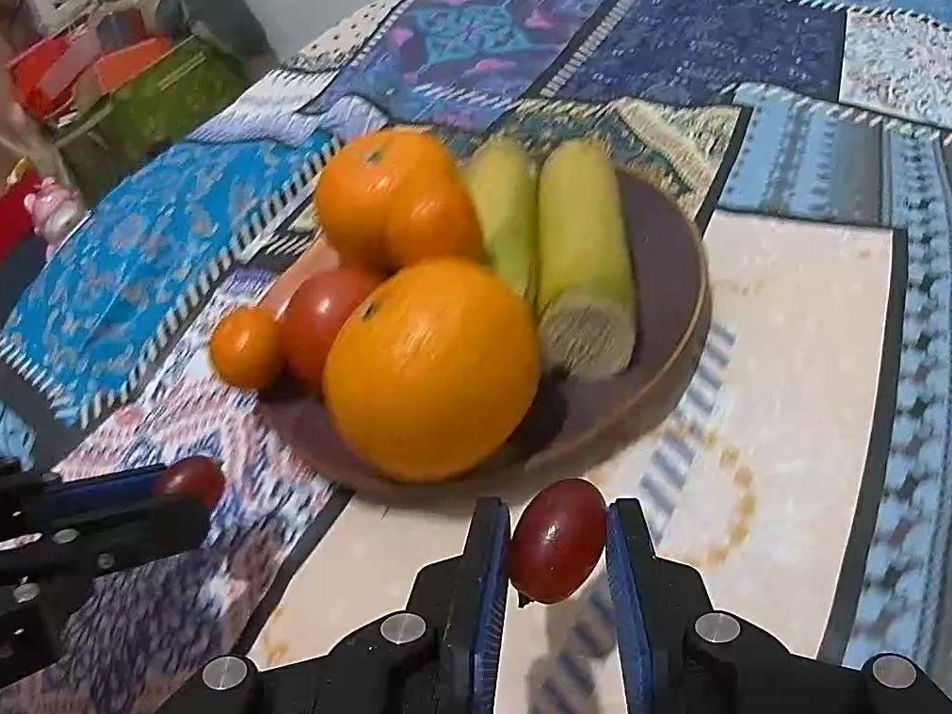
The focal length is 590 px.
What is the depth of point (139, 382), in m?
0.26
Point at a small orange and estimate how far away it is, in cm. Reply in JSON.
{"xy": [246, 337], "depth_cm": 19.6}
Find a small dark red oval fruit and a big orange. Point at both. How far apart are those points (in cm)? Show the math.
Small dark red oval fruit: at (559, 533), depth ≈ 11.2 cm
Big orange: at (428, 380), depth ≈ 14.6 cm
Difference in the image plane ≈ 4.4 cm
Depth difference = 14.6 − 11.2 = 3.4 cm
Straight-line distance = √(difference in the image plane² + depth difference²) = √(4.4² + 3.4²) = 5.6 cm
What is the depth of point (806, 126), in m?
0.30
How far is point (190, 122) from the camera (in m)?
1.20
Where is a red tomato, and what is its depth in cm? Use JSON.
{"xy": [319, 308], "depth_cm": 19.6}
